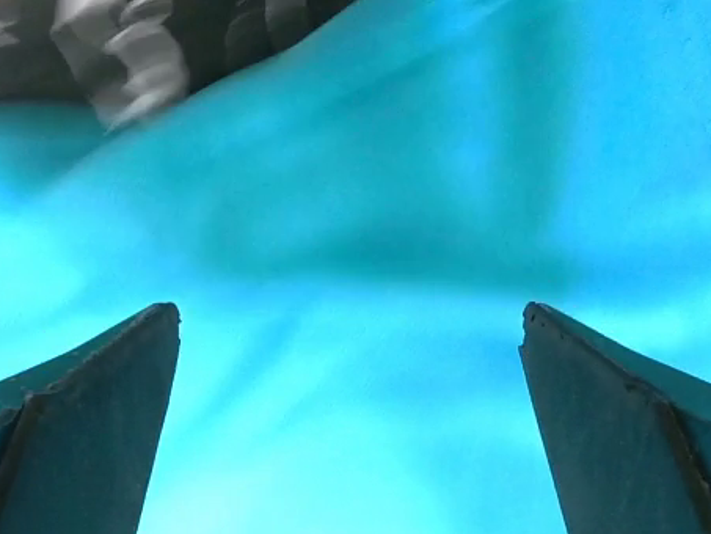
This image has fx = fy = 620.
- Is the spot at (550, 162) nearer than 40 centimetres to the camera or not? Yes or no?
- yes
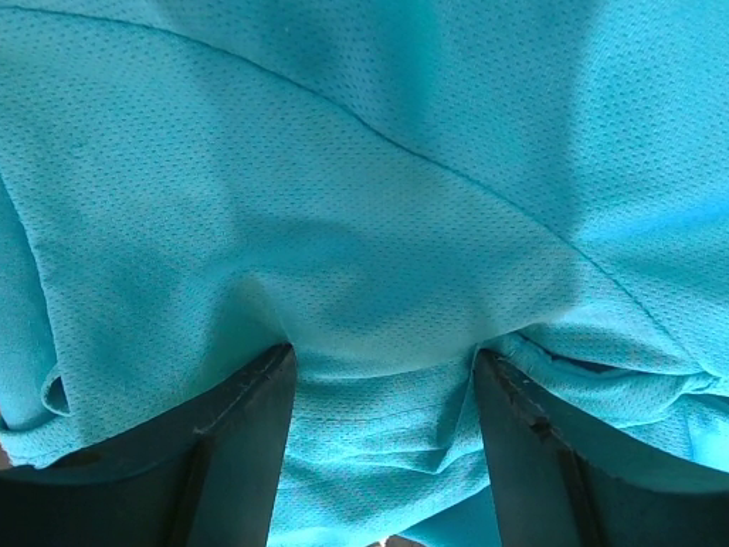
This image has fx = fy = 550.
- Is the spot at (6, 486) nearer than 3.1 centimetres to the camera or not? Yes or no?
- no
